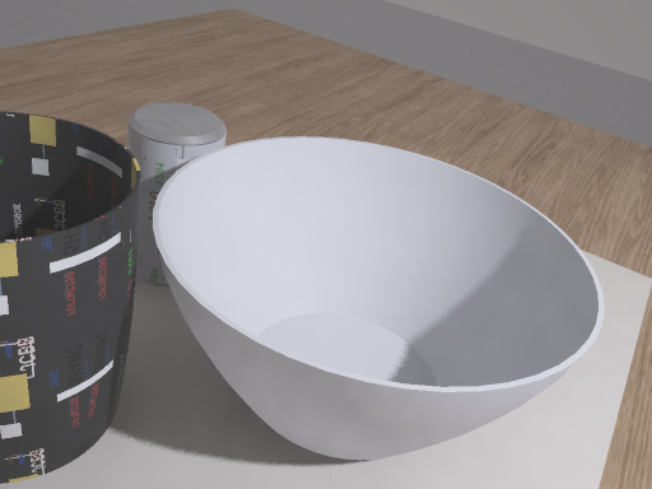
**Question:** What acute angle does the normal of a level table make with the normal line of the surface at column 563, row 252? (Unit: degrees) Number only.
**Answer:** 77

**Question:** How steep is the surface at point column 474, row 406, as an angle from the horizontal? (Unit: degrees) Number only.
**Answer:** 75

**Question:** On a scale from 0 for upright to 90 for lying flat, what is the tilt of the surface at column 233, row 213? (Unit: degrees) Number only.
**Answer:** 25

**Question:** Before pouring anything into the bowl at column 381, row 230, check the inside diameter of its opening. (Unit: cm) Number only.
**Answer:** 25.0

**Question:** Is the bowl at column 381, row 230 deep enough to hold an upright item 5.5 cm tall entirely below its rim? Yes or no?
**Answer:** Yes.

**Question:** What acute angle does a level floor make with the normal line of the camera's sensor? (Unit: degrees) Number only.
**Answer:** 31

